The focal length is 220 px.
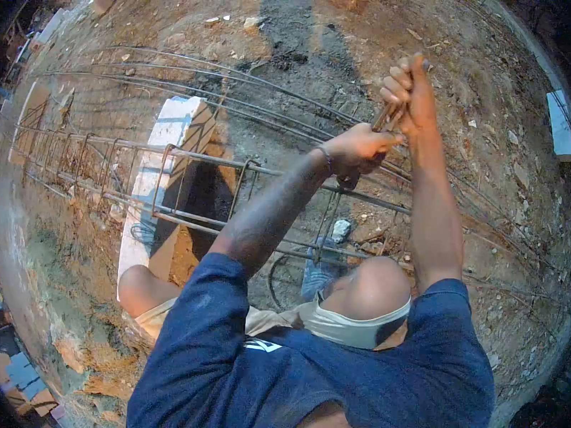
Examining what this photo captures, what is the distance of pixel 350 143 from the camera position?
27.4 cm

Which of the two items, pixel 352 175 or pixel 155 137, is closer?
pixel 352 175

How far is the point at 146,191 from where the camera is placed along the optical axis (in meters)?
0.45

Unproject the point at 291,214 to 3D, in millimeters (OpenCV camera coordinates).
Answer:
(9, 1, 298)

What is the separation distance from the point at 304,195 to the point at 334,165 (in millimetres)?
61

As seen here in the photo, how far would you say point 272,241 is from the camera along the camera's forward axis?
28.5 centimetres

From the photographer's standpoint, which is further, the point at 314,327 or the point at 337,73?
the point at 337,73

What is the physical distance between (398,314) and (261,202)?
225 mm

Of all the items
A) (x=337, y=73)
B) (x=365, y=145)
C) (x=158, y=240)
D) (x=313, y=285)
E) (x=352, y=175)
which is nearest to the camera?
(x=365, y=145)

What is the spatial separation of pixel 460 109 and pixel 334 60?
1.862 feet

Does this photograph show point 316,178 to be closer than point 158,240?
Yes

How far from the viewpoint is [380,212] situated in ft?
2.07

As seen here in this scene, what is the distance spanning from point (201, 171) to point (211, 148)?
78mm

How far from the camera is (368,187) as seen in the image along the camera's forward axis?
0.66 meters

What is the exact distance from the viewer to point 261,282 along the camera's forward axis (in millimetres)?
634

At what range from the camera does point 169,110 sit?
440mm

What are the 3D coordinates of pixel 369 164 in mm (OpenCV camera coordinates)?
(129, -77, 316)

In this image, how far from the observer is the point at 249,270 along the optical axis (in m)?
0.27

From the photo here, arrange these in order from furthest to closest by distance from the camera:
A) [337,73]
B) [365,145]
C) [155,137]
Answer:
[337,73] > [155,137] > [365,145]

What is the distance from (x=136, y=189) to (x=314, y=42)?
78.8 cm

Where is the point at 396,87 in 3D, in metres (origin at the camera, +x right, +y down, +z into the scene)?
(0.147, -0.168, 0.230)

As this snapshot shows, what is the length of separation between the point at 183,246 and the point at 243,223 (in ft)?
1.64

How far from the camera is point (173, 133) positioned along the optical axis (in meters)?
0.45
